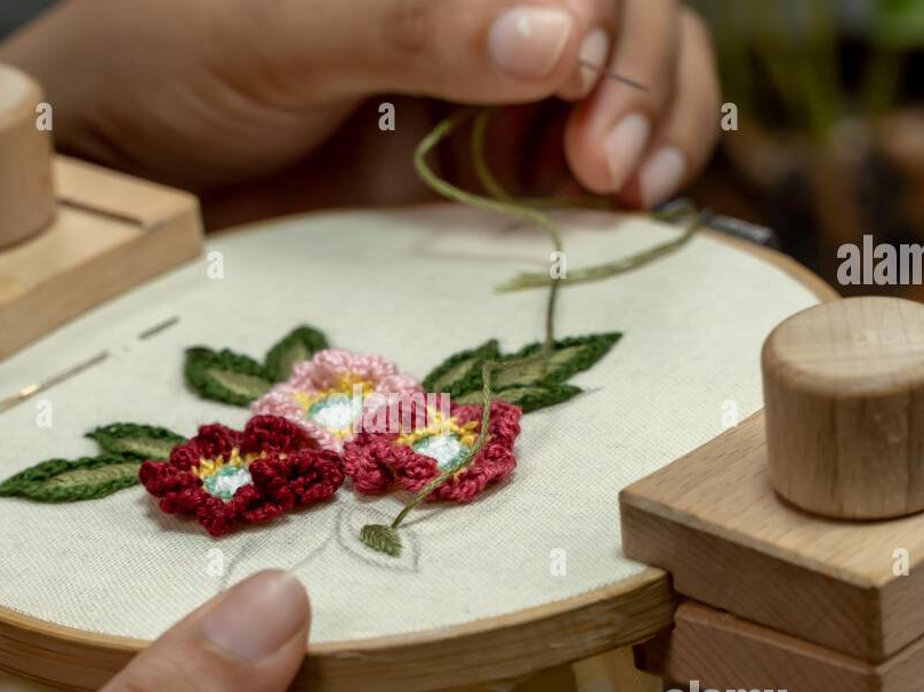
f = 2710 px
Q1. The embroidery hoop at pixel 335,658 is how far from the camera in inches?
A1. 16.6 inches

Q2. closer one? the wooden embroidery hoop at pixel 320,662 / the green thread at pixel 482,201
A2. the wooden embroidery hoop

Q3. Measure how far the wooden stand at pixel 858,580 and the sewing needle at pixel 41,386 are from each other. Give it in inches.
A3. 6.7 inches

